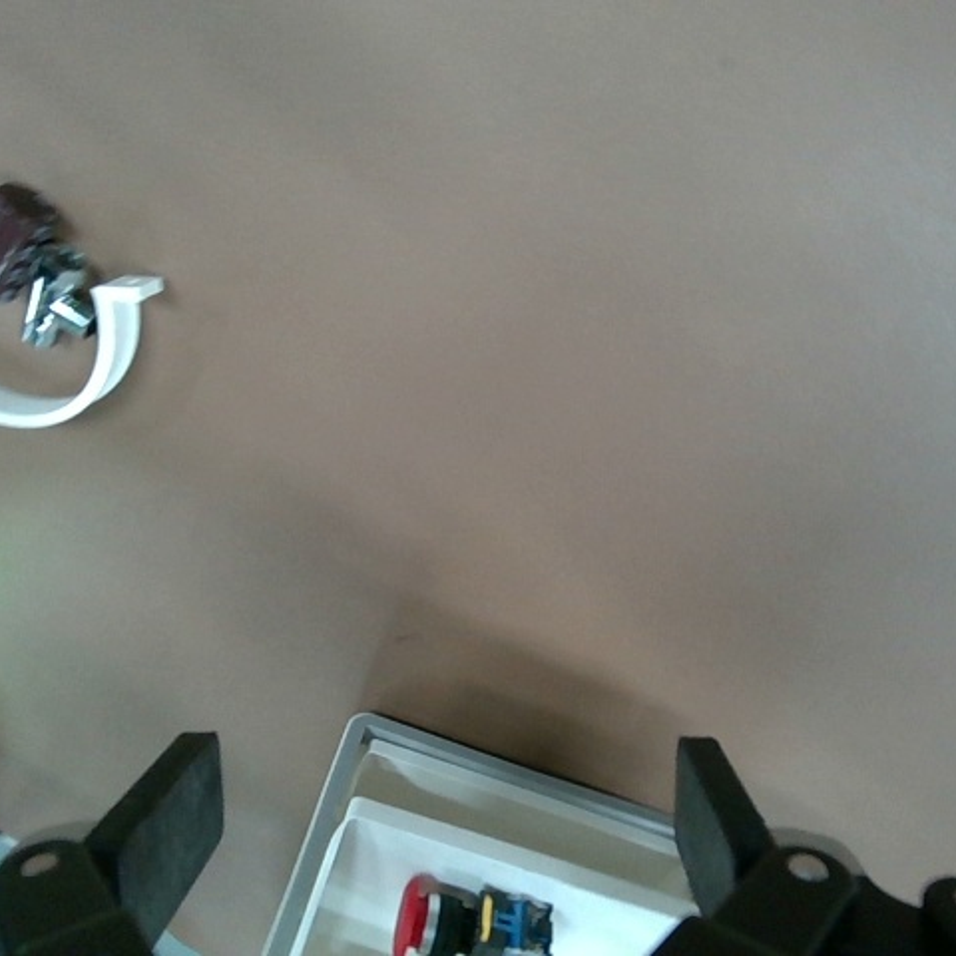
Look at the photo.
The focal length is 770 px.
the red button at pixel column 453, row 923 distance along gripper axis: 326 mm
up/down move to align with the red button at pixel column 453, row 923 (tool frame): down: 259 mm
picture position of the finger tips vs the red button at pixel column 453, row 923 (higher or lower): higher
